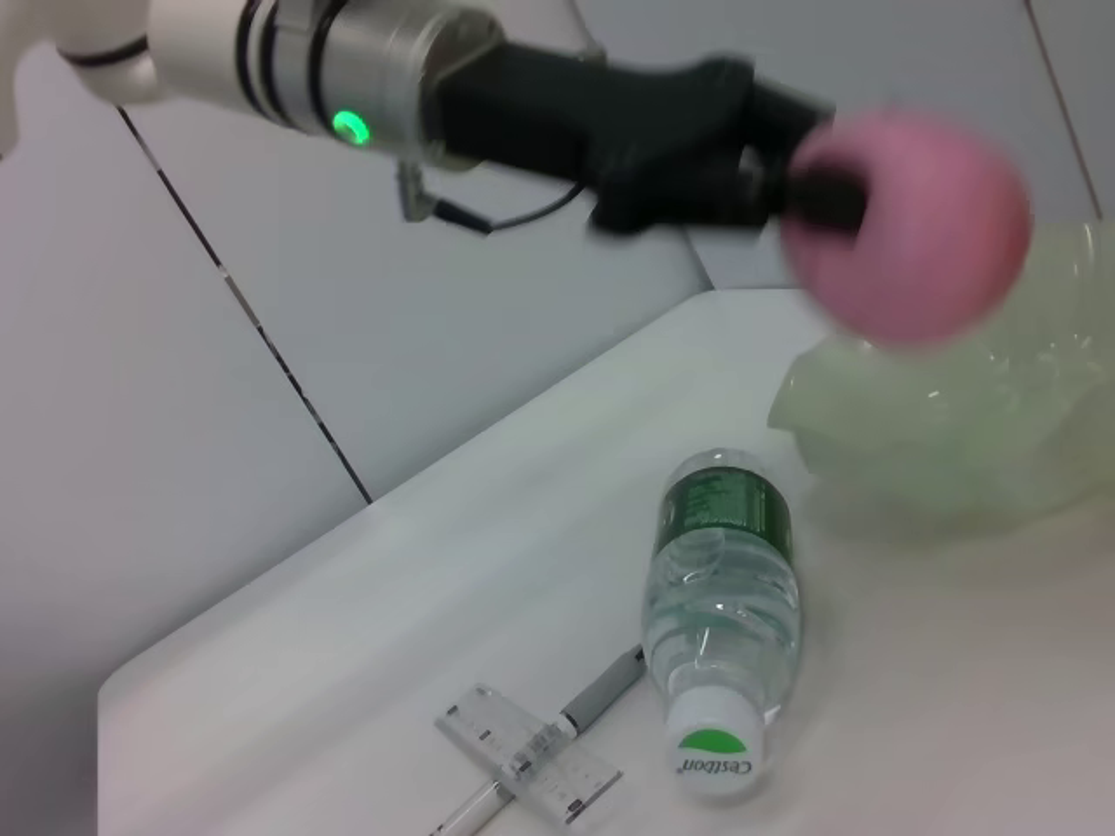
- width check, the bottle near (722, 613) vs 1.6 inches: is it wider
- Yes.
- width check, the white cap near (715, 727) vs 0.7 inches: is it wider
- Yes.
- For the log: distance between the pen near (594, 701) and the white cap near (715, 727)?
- It's about 4.3 inches.
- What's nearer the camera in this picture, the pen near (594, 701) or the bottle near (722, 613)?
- The bottle is closer.
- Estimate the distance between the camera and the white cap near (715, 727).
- About 13.2 inches.
